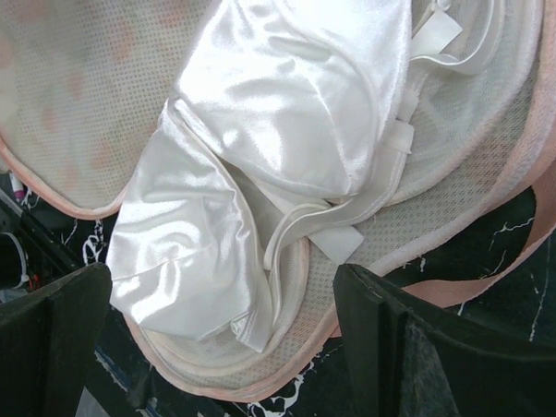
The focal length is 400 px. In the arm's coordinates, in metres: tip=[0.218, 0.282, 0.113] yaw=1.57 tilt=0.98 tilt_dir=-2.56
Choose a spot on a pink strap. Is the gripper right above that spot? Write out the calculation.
Pink strap: at (554, 186)
Going straight down, the gripper lands at: (324, 244)
Offset right in the picture ≈ 0.096 m
Offset up in the picture ≈ 0.031 m
Picture right, in the arm's axes = (cos(yaw), sin(yaw)) = (cos(1.57), sin(1.57)) = (0.001, 1.000)
Picture up, in the arm's axes = (-sin(yaw), cos(yaw)) = (-1.000, 0.001)
Move = offset right × picture right + offset up × picture up = 0.096 × (0.001, 1.000) + 0.031 × (-1.000, 0.001) = (-0.031, 0.096) m
Target = tip + move = (0.218, 0.282) + (-0.031, 0.096) = (0.187, 0.378) m
Length of the move = √((-0.031)² + 0.096²) = 0.101 m
Lined up (within 0.02 m)? 0.101 ≥ 0.02, so no
